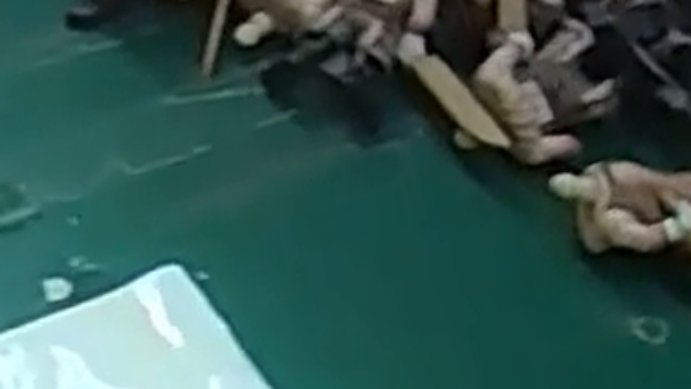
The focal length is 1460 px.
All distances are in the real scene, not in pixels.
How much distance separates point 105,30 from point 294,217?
99mm

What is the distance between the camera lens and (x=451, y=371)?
365 mm

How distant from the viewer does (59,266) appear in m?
0.380

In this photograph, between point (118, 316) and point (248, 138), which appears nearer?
point (118, 316)

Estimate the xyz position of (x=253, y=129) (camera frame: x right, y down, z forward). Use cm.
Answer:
(-2.7, -1.9, 42.8)

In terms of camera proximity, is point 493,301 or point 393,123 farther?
point 393,123

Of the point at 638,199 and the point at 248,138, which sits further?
the point at 248,138

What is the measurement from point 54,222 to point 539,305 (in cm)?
13.1

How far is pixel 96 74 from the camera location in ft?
1.451

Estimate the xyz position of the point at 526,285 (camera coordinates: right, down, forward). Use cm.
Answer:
(4.8, 2.4, 38.8)

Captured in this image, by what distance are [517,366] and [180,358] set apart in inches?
3.32

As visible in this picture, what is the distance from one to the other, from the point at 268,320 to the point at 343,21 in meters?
0.102

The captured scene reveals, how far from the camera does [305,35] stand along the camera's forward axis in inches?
17.05

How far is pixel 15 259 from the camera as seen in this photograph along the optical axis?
0.381 m

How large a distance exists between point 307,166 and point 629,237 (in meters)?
0.095

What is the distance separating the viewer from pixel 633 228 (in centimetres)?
38.5

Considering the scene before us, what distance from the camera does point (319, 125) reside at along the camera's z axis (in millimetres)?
430

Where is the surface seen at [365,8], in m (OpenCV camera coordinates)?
(0.006, -0.055, 0.433)

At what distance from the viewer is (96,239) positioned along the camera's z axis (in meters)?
0.390

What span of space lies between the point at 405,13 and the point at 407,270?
0.089 meters

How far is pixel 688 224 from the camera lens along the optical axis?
38.4 centimetres
